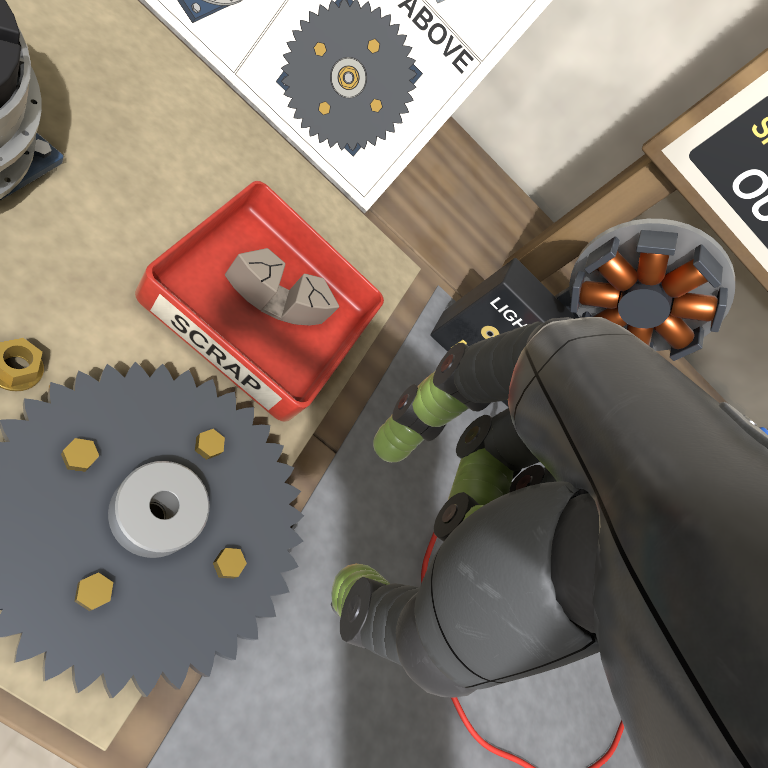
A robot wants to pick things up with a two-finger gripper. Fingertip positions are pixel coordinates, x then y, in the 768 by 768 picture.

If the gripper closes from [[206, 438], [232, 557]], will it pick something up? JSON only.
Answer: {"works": false, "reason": "slips"}

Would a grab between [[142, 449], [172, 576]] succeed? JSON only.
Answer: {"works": true}

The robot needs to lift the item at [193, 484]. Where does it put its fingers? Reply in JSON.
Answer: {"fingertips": [[110, 459], [201, 563]]}

